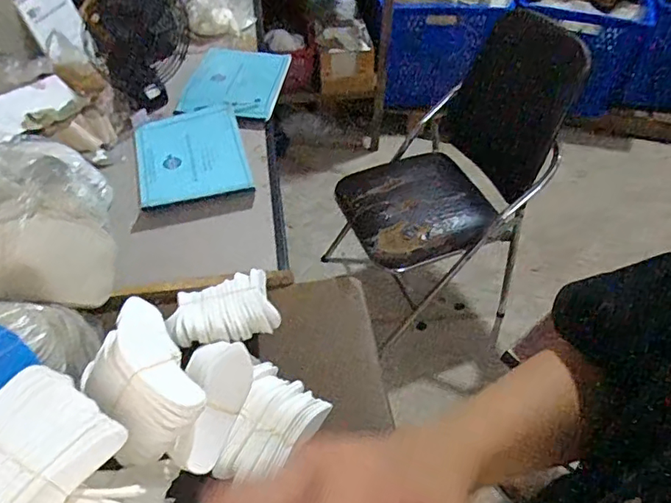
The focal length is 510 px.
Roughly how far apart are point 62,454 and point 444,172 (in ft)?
4.248

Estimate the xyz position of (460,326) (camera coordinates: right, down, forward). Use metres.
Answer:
(0.433, 0.260, 1.768)

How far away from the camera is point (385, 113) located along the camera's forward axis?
2.343 meters

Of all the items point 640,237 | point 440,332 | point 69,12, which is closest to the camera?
point 69,12

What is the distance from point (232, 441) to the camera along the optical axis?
0.656 metres

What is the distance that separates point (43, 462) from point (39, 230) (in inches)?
13.17

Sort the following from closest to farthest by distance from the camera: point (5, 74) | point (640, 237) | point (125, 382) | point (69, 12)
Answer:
point (125, 382) → point (5, 74) → point (69, 12) → point (640, 237)

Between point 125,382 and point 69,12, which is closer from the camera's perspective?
point 125,382

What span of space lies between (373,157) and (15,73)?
177.2 centimetres

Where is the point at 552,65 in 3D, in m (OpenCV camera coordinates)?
(0.740, -0.635, 1.744)

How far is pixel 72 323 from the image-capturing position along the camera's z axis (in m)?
0.680

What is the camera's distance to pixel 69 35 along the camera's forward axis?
3.996 ft

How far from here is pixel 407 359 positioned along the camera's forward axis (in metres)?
1.631

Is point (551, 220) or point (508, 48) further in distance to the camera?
point (551, 220)

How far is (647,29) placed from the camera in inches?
79.64

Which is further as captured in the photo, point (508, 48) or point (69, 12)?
point (508, 48)

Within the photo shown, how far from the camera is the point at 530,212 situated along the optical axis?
6.507 ft

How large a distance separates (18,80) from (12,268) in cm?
52.7

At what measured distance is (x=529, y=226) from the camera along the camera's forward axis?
196.2cm

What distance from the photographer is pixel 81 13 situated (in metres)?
1.305

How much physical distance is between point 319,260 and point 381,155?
866mm

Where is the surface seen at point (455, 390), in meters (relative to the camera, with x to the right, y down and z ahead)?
(0.366, 0.426, 1.567)

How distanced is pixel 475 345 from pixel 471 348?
1.5cm
